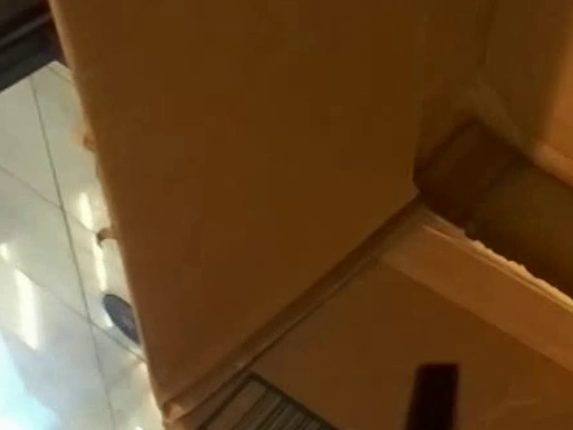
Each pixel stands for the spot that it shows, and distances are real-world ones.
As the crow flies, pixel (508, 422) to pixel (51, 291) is 295.5 cm.
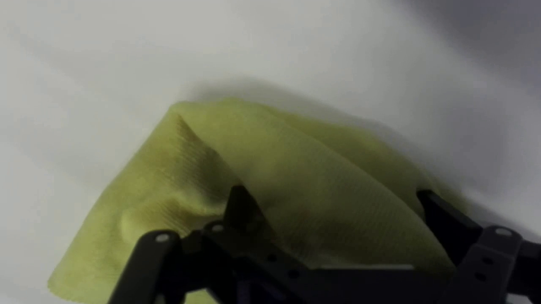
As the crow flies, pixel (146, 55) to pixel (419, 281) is 14.3 cm.
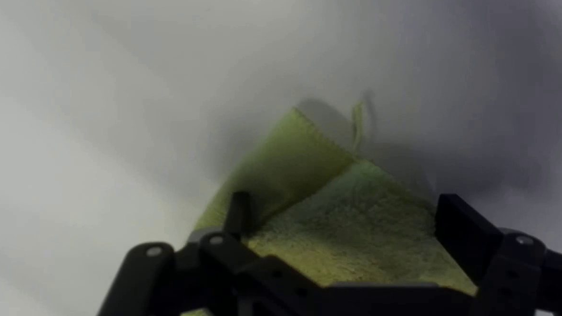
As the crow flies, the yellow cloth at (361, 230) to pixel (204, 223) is 7.1 cm.
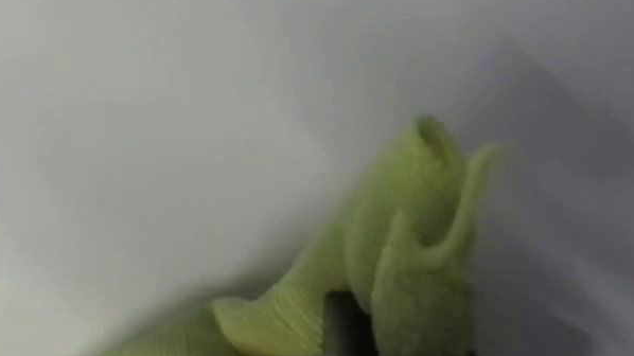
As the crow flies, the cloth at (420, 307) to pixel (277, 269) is 7.5 cm.
